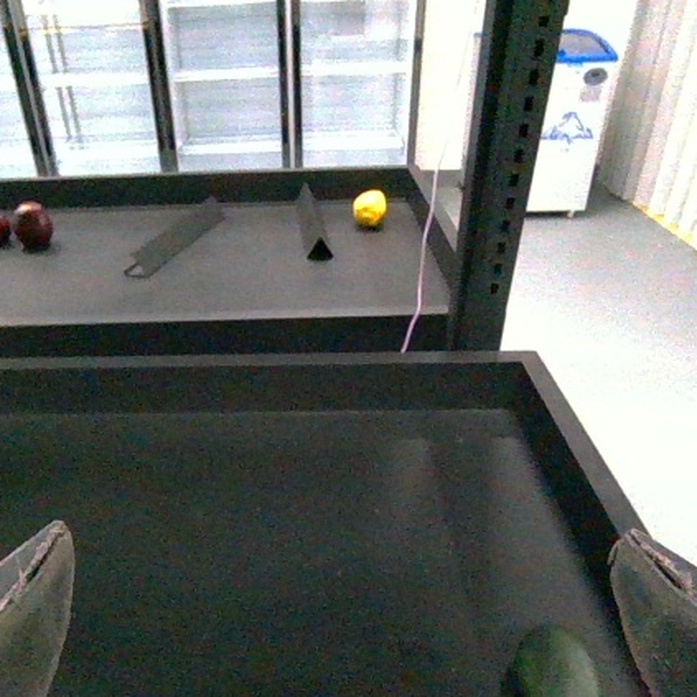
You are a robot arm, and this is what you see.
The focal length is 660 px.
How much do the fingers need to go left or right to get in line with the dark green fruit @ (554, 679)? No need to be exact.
18 cm right

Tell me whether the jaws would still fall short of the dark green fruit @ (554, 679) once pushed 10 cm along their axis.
yes

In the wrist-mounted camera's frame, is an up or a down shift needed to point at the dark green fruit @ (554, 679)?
down

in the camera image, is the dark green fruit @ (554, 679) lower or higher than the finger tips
lower

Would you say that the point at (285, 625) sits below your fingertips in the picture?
yes

